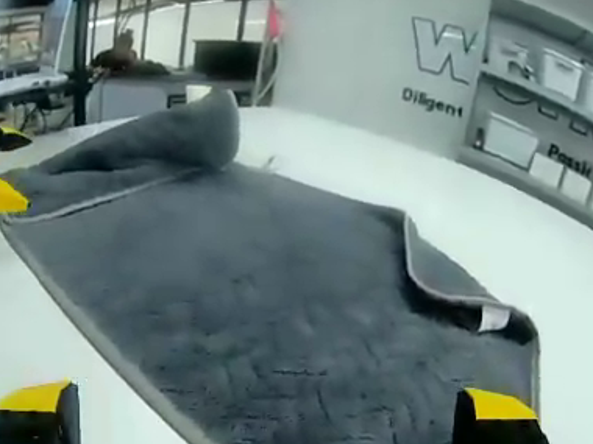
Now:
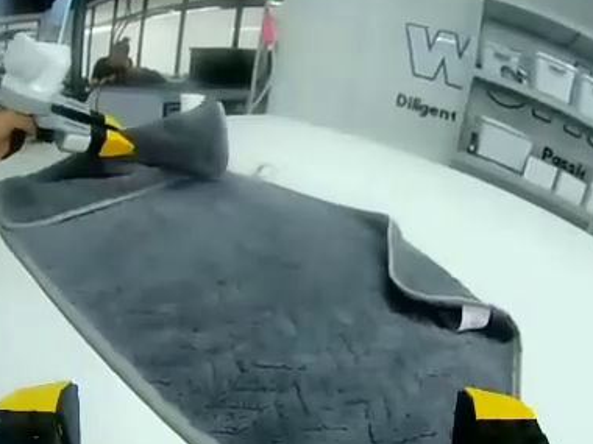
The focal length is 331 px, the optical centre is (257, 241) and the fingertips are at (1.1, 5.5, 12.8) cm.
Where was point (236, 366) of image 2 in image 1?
[253, 372]
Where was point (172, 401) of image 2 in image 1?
[185, 410]
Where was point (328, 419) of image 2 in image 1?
[352, 429]
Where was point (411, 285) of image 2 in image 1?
[430, 284]
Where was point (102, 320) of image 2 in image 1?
[107, 320]
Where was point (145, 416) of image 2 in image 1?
[156, 426]
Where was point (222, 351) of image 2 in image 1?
[237, 355]
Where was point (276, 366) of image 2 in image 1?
[296, 372]
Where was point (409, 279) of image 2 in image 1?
[428, 278]
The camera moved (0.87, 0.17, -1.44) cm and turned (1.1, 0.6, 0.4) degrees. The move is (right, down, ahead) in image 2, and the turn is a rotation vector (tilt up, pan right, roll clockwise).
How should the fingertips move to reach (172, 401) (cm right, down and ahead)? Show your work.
In image 1: (185, 410)
Lens distortion: too large to triangulate
Depth ≈ 16.0 cm
Right of the camera ≈ -4.6 cm
Down from the camera ≈ 8.6 cm
From the fingertips = (right, down, depth) − fingertips = (-4.6, 8.6, 16.0) − (1.1, 5.5, 12.8) = (-5.7, 3.1, 3.2) cm
If I closed now, would that point be between the fingertips? no
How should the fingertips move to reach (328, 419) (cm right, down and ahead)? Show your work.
In image 1: (352, 429)
Lens distortion: too large to triangulate
Depth ≈ 15.8 cm
Right of the camera ≈ 3.9 cm
Down from the camera ≈ 9.7 cm
From the fingertips = (right, down, depth) − fingertips = (3.9, 9.7, 15.8) − (1.1, 5.5, 12.8) = (2.8, 4.2, 3.0) cm
If I closed now, would that point be between the fingertips? no
